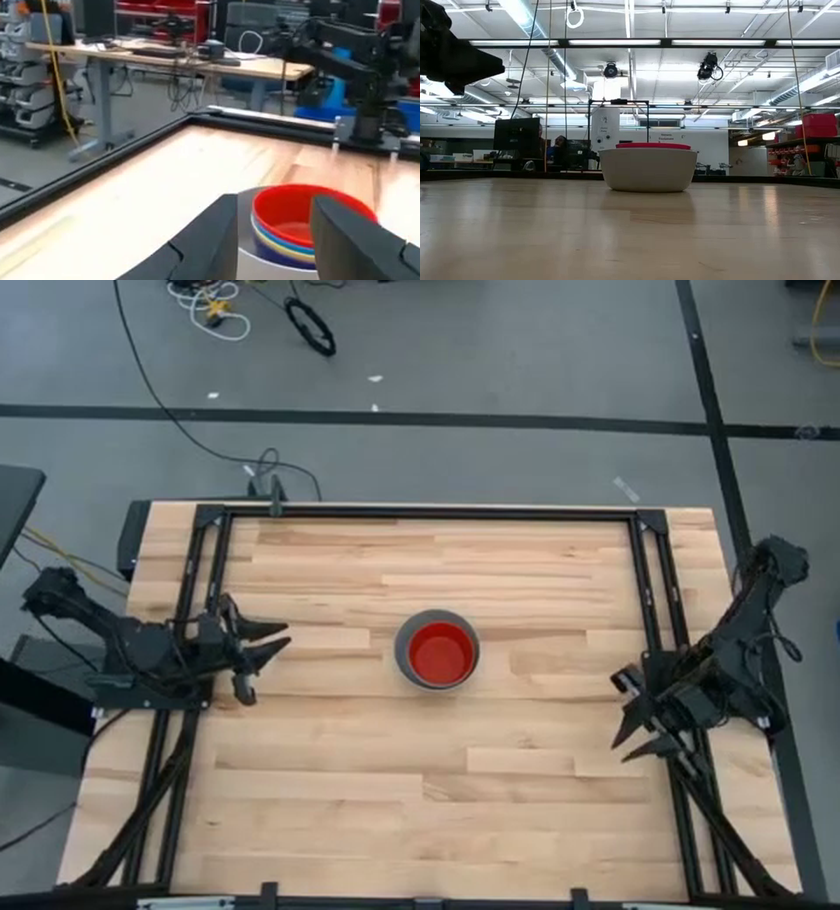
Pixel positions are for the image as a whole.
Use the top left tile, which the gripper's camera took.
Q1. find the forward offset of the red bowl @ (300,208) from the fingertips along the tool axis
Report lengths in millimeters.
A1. 269 mm forward.

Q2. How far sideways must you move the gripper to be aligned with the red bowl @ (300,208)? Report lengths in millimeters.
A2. Estimate: 52 mm to the right.

